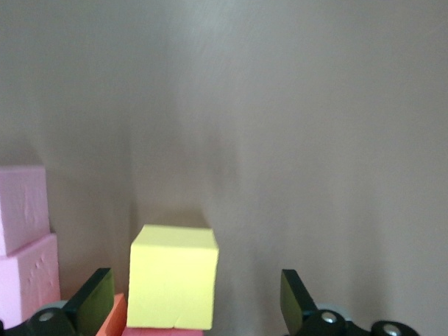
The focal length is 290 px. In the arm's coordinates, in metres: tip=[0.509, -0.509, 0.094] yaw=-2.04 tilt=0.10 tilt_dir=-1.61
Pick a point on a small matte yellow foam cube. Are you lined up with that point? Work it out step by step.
Small matte yellow foam cube: pixel (173, 259)
Going straight down, the gripper lands at: (195, 269)
Error right in the picture ≈ -0.015 m
Error up in the picture ≈ 0.007 m
Picture right, in the arm's axes = (cos(yaw), sin(yaw)) = (cos(-2.04), sin(-2.04)) = (-0.452, -0.892)
Picture up, in the arm's axes = (-sin(yaw), cos(yaw)) = (0.892, -0.452)
Move = error right × picture right + error up × picture up = -0.015 × (-0.452, -0.892) + 0.007 × (0.892, -0.452) = (0.013, 0.010) m
New position = tip + move = (0.509, -0.509) + (0.013, 0.010) = (0.522, -0.499) m
Length of the move = √(0.013² + 0.010²) = 0.016 m
Lined up (within 0.02 m)? 0.016 < 0.02, so yes
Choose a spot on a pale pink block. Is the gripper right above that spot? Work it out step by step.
Pale pink block: pixel (12, 196)
Going straight down, the gripper lands at: (195, 269)
Error right in the picture ≈ -0.128 m
Error up in the picture ≈ 0.049 m
Picture right, in the arm's axes = (cos(yaw), sin(yaw)) = (cos(-2.04), sin(-2.04)) = (-0.452, -0.892)
Picture up, in the arm's axes = (-sin(yaw), cos(yaw)) = (0.892, -0.452)
Move = error right × picture right + error up × picture up = -0.128 × (-0.452, -0.892) + 0.049 × (0.892, -0.452) = (0.102, 0.092) m
New position = tip + move = (0.509, -0.509) + (0.102, 0.092) = (0.611, -0.417) m
Length of the move = √(0.102² + 0.092²) = 0.137 m
Lined up (within 0.02 m)? 0.137 ≥ 0.02, so no
